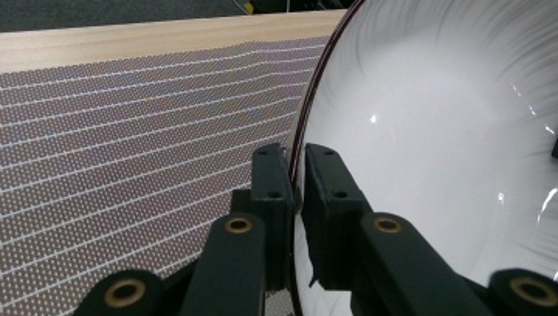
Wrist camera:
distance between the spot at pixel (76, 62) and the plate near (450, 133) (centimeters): 22
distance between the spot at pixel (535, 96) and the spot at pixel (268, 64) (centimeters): 18
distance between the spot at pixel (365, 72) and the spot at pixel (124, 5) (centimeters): 133
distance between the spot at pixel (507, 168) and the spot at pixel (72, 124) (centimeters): 24
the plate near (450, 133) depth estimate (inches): 7
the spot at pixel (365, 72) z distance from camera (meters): 0.15
